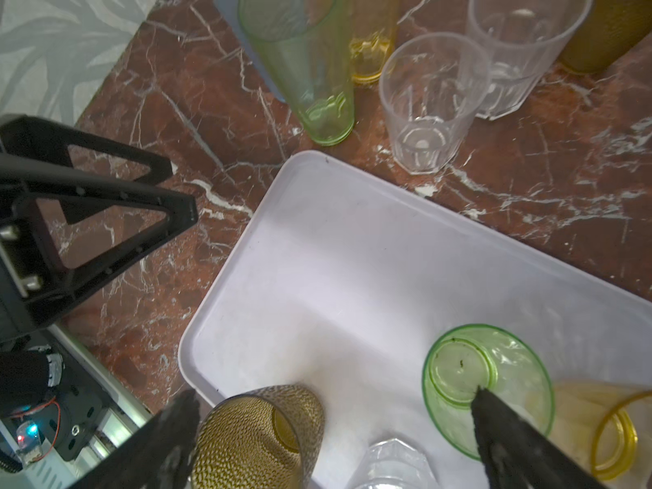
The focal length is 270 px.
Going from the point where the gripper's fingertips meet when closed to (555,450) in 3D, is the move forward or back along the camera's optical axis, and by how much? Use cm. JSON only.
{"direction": "back", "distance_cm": 2.9}

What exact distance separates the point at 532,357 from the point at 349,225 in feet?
0.611

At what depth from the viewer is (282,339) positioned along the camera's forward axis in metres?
0.284

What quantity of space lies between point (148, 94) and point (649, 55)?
0.616 meters

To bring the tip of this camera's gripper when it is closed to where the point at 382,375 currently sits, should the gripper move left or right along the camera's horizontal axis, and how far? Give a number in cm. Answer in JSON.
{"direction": "right", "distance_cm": 4.9}

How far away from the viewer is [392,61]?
0.761ft

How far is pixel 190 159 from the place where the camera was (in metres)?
0.380

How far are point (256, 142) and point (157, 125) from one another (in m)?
0.171

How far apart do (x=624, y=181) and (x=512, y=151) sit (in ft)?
0.310

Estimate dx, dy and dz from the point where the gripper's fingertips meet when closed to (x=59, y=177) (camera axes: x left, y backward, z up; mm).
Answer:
(105, -13, 75)

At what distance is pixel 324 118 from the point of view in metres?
0.282

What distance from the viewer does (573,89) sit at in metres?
0.275

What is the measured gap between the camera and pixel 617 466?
194 millimetres

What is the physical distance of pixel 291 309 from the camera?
289 millimetres

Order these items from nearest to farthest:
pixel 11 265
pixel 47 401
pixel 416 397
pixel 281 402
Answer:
pixel 11 265, pixel 281 402, pixel 416 397, pixel 47 401

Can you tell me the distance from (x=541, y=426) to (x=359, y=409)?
140 mm

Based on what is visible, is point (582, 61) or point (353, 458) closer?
point (353, 458)

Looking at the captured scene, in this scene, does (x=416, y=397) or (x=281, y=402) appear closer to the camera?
(x=281, y=402)

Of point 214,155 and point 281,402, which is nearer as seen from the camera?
point 281,402

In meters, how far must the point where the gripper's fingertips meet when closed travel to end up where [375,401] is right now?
0.179

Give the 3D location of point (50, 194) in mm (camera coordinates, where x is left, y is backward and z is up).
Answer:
(105, -107, 18)

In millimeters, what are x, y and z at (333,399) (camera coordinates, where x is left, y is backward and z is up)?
(-8, -258, -136)

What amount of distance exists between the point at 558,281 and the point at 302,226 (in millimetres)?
247

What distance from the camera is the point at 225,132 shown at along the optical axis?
1.231ft

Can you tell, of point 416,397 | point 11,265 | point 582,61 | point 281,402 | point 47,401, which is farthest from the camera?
point 47,401

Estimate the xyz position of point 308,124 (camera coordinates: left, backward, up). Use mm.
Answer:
(18, -296, 120)

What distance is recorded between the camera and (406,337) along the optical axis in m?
0.255
